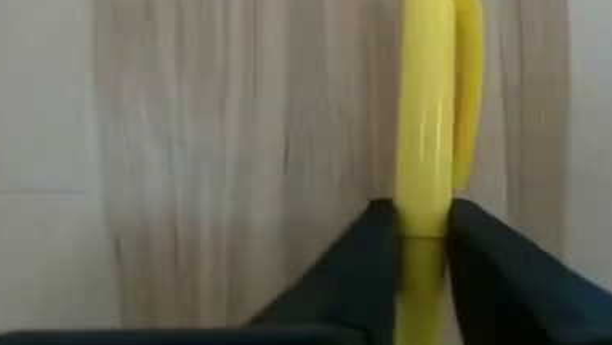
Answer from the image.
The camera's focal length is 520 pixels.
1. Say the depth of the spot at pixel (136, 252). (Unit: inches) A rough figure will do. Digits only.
4
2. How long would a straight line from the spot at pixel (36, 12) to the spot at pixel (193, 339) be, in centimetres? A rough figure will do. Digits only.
10
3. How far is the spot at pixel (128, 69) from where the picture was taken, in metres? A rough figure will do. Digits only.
0.11
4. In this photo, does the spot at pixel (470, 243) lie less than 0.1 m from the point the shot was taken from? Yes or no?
yes
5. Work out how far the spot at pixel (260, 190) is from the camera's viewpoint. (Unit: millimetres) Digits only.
110
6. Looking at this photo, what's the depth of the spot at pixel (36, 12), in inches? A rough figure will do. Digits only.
4
